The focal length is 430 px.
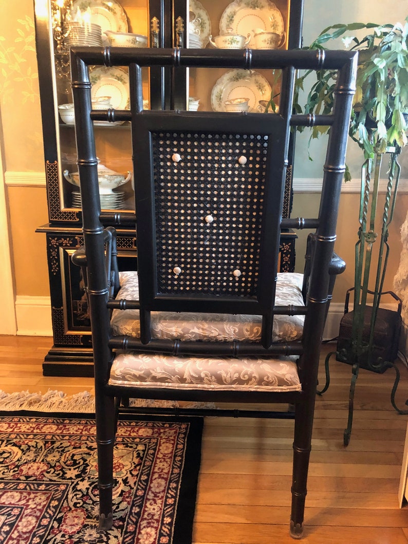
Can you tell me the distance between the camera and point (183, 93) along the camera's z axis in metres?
1.76

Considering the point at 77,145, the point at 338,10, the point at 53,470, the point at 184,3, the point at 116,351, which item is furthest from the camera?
the point at 338,10

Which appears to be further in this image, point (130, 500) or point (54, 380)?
point (54, 380)

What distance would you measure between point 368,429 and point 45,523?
1.15 metres

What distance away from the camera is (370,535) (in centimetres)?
118

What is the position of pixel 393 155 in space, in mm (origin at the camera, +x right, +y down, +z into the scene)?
(712, -437, 1604)

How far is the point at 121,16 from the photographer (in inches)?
70.7

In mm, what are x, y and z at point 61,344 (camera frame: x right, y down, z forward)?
(-664, 340, 1984)

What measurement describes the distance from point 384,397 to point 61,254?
153 cm

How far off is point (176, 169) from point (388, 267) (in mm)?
1732

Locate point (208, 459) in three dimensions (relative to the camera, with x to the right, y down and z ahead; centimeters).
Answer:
(1, 64, 144)

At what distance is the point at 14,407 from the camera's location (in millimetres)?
1693

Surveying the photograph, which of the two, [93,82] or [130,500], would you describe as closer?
[130,500]

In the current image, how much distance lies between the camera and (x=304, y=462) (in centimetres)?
110

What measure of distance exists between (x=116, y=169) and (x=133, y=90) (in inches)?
44.1

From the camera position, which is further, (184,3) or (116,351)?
(184,3)

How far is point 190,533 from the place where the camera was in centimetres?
115

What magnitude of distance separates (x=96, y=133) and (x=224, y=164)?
121cm

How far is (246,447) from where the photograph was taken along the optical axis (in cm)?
150

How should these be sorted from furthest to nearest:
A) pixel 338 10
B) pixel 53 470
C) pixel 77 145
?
pixel 338 10 → pixel 53 470 → pixel 77 145

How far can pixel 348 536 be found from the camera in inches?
46.3

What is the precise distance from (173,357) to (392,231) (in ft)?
5.29

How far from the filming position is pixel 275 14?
1749 mm
